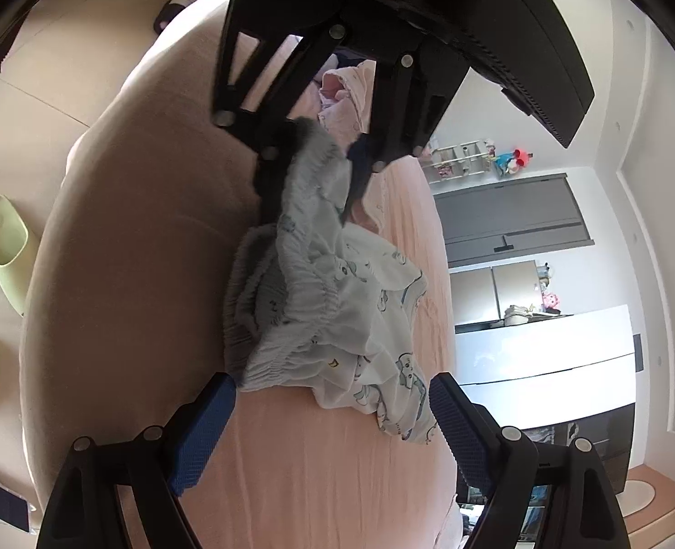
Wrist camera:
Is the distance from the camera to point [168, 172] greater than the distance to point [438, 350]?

no

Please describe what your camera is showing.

A black gripper holds part of a white garment with printed figures above a pink-covered bed, in a room with a tiled floor and white and grey cabinets.

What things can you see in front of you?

I can see black gripper parts, a white patterned garment, a bed with a pinkish cover, a pale green container on the floor, cabinets and some colorful items on a shelf.

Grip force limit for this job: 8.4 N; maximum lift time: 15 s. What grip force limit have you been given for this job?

The grip force limit is 8.4 N.

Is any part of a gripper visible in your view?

Yes, black gripper parts are visible.

